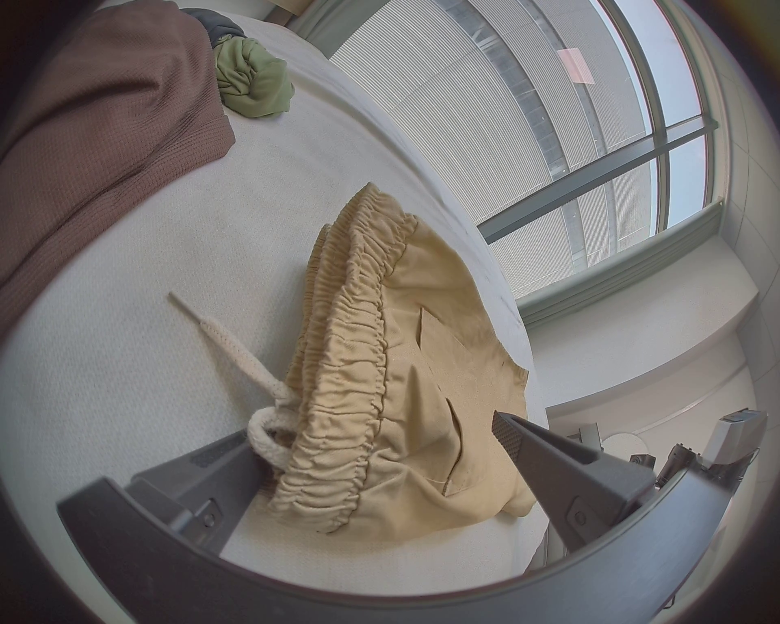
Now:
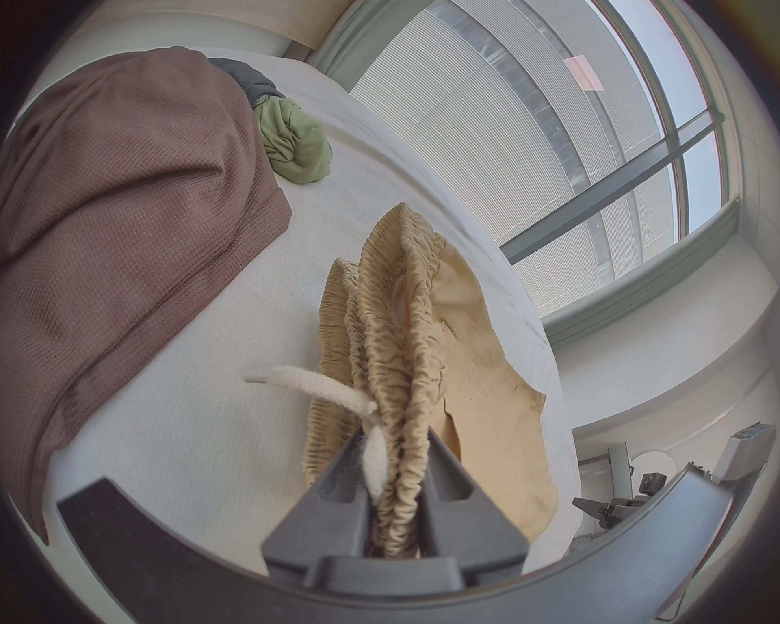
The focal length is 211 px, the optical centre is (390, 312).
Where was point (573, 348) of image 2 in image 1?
[545, 330]
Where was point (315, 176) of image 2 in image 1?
[269, 110]
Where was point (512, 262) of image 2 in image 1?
[487, 243]
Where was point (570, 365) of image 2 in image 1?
[542, 347]
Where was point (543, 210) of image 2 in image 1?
[521, 192]
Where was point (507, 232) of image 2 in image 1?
[483, 214]
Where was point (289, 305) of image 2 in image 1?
[208, 231]
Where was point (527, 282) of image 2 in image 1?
[501, 263]
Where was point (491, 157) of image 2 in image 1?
[471, 135]
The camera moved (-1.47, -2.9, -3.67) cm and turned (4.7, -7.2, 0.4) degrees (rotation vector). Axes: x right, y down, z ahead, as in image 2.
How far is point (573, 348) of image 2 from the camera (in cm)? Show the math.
In image 1: (545, 330)
Lens distortion: too large to triangulate
Estimated depth ≈ 151.9 cm
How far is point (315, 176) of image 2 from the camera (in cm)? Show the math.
In image 1: (269, 110)
Lens distortion: too large to triangulate
Estimated depth ≈ 19.6 cm
